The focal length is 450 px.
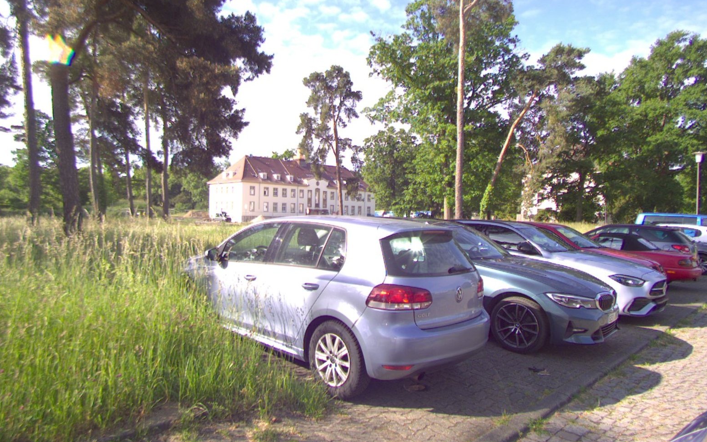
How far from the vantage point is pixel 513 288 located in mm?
5427

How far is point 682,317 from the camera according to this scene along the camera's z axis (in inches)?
301

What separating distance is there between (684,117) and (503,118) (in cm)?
2747

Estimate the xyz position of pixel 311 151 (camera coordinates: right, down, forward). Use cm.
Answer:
(-587, -925, 6232)

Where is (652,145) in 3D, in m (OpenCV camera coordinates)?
(39.83, -9.76, 63.97)

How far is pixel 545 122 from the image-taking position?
50.9 m

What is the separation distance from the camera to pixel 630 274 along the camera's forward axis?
7.24 m

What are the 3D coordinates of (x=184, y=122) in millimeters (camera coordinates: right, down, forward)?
(-4538, -2537, 11751)

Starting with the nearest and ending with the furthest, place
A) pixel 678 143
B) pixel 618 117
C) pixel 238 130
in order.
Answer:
pixel 238 130 < pixel 678 143 < pixel 618 117

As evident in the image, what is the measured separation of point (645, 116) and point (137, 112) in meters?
81.3

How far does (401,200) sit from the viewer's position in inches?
3143

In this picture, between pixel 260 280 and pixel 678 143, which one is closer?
pixel 260 280

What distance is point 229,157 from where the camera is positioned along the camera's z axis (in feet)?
28.3

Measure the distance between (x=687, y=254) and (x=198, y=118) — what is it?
11.2m

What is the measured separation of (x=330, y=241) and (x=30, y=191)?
2013 centimetres

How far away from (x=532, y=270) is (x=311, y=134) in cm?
5843

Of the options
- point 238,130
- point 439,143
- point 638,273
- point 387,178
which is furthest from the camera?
point 387,178

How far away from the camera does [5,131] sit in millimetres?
41299

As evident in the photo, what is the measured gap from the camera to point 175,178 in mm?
48558

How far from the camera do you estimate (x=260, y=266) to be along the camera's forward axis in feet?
15.1

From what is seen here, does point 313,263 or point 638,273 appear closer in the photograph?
point 313,263

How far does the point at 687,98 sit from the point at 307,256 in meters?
73.0

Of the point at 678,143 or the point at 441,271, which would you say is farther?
the point at 678,143
